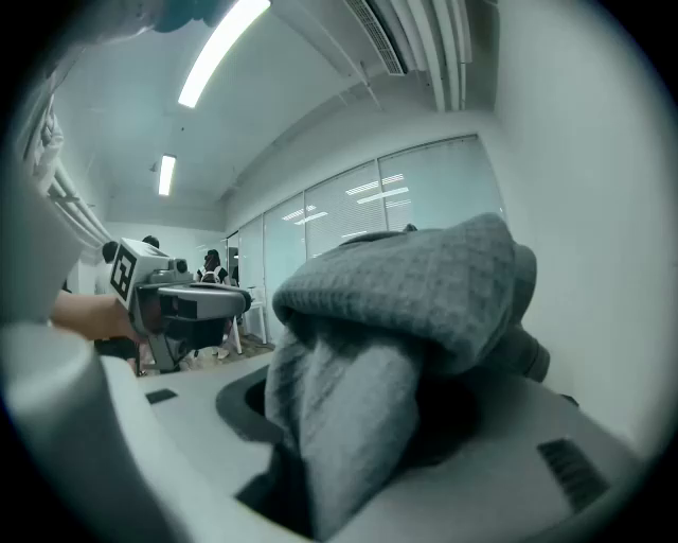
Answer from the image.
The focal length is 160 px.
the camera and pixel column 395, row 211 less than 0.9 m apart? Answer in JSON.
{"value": false}
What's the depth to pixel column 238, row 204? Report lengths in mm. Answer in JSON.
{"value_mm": 3303}
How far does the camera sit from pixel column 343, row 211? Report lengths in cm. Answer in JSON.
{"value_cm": 177.2}
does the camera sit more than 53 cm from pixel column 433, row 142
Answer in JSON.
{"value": true}
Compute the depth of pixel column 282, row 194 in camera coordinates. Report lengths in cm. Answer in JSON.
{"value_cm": 236.6}
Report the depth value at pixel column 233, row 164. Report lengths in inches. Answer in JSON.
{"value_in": 96.0}
